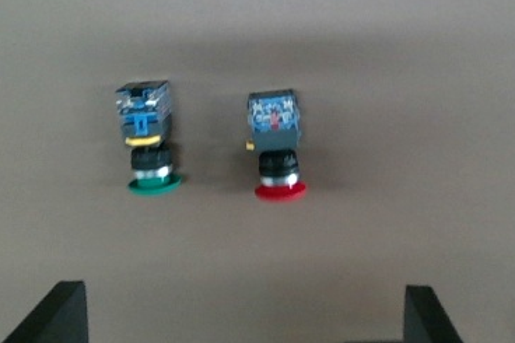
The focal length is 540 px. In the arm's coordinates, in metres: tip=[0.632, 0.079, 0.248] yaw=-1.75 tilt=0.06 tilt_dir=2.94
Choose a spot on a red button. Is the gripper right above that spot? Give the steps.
Red button: at (281, 192)
Going straight down, the gripper lands at: (268, 133)
Gap right in the picture ~ 0.009 m
Gap up in the picture ~ -0.045 m
Picture right, in the arm's axes = (cos(yaw), sin(yaw)) = (cos(-1.75), sin(-1.75)) = (-0.178, -0.984)
Picture up, in the arm's axes = (-sin(yaw), cos(yaw)) = (0.984, -0.178)
Move = gap right * picture right + gap up * picture up = 0.009 * (-0.178, -0.984) + (-0.045) * (0.984, -0.178) = (-0.046, -0.001) m
Target = tip + move = (0.632, 0.079) + (-0.046, -0.001) = (0.586, 0.078) m
Distance to move = sqrt((-0.046)**2 + (-0.001)**2) = 0.046 m
Lined up (within 0.02 m)? 0.046 >= 0.02, so no
